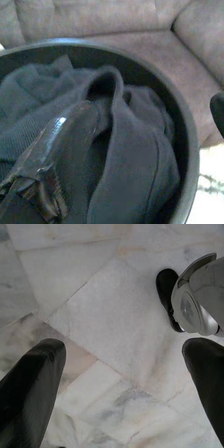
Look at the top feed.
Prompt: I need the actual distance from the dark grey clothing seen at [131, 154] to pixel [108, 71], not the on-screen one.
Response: around 6.8 centimetres

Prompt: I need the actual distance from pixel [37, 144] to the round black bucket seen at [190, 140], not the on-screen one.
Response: around 14.8 centimetres

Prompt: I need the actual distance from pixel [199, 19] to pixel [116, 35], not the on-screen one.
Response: around 36.3 centimetres

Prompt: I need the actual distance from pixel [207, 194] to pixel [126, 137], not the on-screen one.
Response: around 87.9 centimetres

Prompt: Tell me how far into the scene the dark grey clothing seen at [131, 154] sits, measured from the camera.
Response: around 13.8 centimetres

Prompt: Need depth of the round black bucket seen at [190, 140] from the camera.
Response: around 17.5 centimetres

